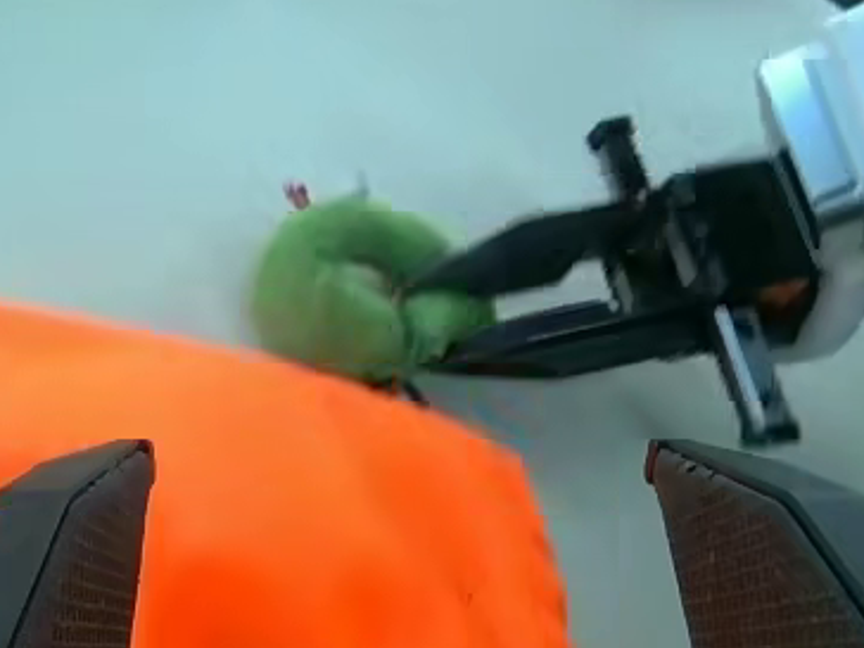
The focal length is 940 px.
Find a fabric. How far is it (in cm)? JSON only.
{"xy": [340, 259], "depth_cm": 25.3}
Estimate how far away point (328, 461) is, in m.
0.178
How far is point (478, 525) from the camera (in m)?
0.189
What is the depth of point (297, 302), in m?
0.245
